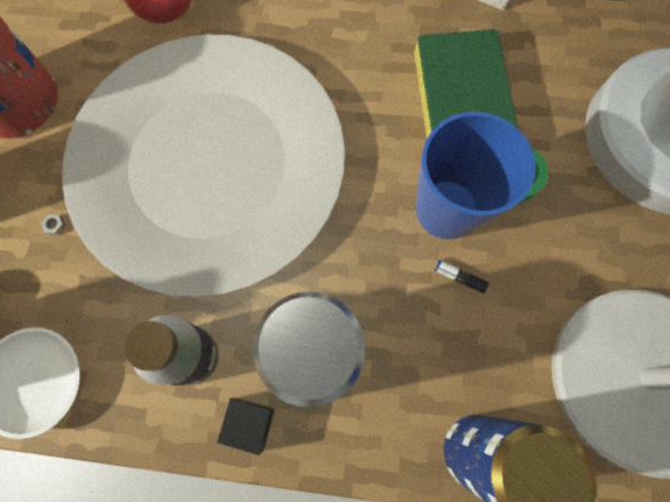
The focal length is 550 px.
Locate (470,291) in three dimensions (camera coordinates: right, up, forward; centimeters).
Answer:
(10.9, -3.2, 45.4)

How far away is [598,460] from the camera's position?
1.395 feet

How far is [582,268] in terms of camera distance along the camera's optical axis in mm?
460

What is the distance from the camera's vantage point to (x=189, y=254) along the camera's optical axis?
44.9 cm

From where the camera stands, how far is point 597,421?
418 mm

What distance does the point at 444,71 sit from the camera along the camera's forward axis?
0.474m

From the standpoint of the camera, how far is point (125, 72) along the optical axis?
479 millimetres

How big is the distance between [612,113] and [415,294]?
0.220 meters

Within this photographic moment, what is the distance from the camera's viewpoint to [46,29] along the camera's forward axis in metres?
0.511

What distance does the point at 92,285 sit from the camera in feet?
1.477

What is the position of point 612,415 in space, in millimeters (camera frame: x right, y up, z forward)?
(201, -118, 419)

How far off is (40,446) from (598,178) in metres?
0.505
